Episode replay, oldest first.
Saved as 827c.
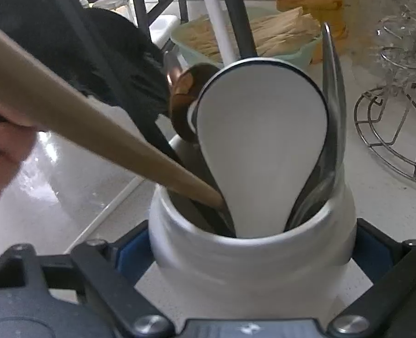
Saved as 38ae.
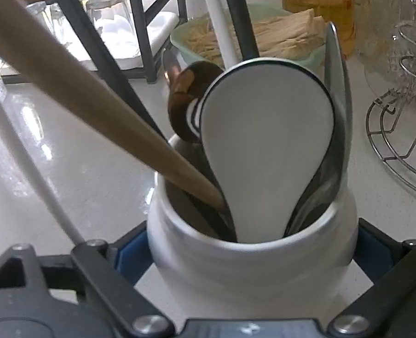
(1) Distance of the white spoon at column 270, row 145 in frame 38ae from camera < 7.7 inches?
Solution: yes
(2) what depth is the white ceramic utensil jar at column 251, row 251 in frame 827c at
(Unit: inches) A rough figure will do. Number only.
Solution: 3
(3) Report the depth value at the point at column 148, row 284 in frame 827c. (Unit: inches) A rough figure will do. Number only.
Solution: 9
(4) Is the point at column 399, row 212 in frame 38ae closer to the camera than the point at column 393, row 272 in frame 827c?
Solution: no
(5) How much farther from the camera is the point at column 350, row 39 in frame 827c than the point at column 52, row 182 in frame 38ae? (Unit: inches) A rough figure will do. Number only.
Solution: 4
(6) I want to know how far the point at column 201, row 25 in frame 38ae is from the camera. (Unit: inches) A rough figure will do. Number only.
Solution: 14
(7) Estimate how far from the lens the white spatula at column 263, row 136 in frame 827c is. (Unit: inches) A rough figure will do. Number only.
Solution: 4
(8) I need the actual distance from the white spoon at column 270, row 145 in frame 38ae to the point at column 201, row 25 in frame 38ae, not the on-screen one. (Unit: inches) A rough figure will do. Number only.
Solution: 12
